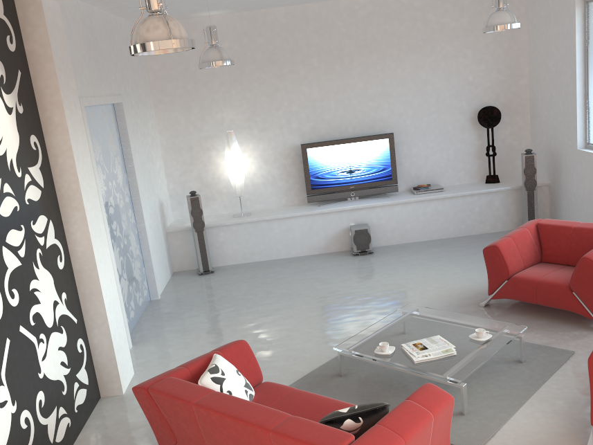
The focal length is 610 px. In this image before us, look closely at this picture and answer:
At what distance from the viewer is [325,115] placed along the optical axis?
9089 millimetres

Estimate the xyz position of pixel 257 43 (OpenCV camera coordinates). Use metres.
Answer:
(-0.56, -2.57, 8.84)

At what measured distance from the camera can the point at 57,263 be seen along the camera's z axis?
476 cm

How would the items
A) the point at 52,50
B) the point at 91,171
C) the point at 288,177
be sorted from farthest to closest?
the point at 288,177
the point at 91,171
the point at 52,50

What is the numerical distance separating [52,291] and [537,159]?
281 inches

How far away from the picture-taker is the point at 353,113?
9.09 m

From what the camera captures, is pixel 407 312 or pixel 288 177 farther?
pixel 288 177

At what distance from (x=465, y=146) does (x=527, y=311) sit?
12.5ft

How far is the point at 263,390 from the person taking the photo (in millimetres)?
4261

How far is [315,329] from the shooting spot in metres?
6.23

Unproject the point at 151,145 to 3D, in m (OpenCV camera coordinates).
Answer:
(-2.01, -1.06, 8.52)

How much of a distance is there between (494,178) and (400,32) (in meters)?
2.53

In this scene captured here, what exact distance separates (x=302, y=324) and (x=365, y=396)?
172 centimetres

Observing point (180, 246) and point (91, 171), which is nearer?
point (91, 171)

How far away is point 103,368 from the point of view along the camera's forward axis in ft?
17.3

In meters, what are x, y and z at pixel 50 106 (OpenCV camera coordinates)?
(-1.91, -0.90, 4.78)

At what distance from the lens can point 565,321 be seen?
5.69m

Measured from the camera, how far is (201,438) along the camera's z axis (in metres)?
3.61

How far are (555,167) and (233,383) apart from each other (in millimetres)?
6267

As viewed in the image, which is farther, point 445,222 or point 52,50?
point 445,222

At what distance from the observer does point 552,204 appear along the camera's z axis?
28.6 ft

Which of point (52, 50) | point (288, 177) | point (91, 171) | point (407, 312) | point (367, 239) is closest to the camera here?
point (52, 50)

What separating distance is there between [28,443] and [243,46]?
6387 millimetres
